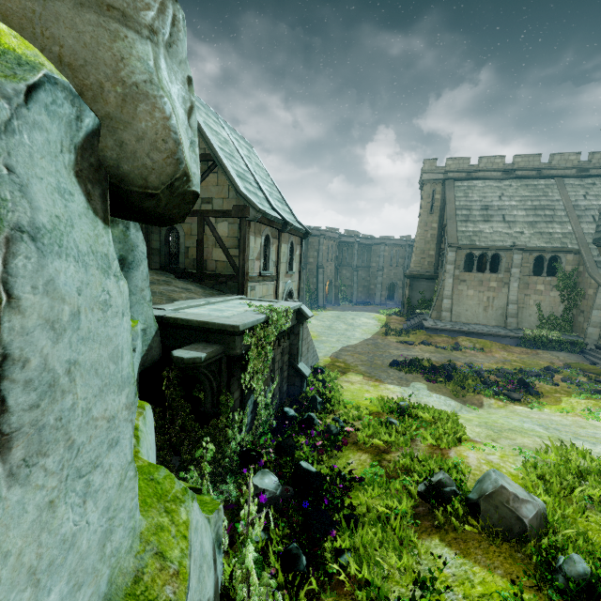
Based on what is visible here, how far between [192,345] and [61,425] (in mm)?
5364

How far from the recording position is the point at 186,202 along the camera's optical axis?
3.69m

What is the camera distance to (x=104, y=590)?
2436mm

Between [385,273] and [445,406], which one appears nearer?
[445,406]

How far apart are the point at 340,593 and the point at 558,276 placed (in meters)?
28.6

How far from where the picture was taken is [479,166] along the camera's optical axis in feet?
97.8

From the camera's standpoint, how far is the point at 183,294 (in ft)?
37.3

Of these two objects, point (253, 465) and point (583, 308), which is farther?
point (583, 308)

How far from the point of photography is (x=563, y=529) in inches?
193

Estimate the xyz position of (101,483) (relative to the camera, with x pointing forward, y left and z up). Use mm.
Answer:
(2518, 1664, -1530)

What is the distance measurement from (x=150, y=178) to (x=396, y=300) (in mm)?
47449

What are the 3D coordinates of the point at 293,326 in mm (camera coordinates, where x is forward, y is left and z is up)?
(12164, 285, -1045)

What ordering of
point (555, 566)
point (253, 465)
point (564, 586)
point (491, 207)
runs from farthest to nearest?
point (491, 207)
point (253, 465)
point (555, 566)
point (564, 586)

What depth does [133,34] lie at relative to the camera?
9.17 ft

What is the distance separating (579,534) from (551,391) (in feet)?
40.6

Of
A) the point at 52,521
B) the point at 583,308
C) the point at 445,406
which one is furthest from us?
the point at 583,308

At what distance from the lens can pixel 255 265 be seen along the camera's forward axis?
14.3m

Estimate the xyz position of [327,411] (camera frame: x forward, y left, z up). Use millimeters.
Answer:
(10336, -921, -3828)

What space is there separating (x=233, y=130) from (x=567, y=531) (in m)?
21.3

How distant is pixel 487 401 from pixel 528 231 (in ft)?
64.0

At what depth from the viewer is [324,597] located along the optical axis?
436 centimetres

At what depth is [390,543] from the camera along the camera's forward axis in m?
4.95

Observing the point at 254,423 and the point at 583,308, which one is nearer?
the point at 254,423
